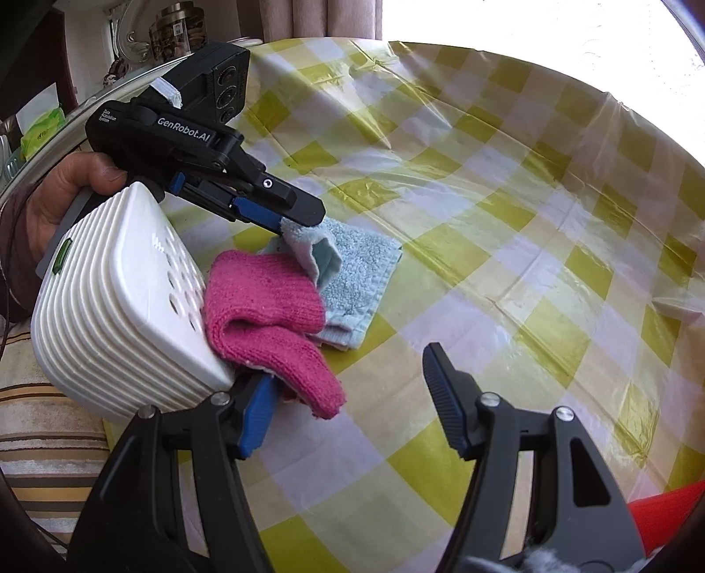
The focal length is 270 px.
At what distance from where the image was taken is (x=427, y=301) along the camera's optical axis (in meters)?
0.180

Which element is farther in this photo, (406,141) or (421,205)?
(406,141)

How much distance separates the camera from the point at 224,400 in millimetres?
73

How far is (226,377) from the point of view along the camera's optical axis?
0.085 meters

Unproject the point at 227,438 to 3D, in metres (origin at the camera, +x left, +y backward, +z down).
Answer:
(0.038, -0.062, 0.048)

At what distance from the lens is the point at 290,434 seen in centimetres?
12.4

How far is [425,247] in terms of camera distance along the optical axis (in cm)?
21.5

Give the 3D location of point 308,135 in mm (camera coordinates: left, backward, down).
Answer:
(67, -339, -193)

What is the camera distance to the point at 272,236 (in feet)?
0.769

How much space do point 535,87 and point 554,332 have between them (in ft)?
1.112

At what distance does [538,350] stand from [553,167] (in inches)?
10.01

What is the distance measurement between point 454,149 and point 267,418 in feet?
1.171

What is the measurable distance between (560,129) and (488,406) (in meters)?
0.367

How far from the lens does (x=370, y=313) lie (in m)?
0.163

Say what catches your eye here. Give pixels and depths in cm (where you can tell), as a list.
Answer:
- tipped white basket (110, 308)
- pink knit cloth (264, 308): 11.3 cm
- blue towel (357, 269): 17.5 cm

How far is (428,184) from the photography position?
0.926 ft

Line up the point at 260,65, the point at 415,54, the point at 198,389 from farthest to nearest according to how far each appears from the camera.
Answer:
1. the point at 415,54
2. the point at 260,65
3. the point at 198,389

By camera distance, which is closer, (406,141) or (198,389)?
(198,389)
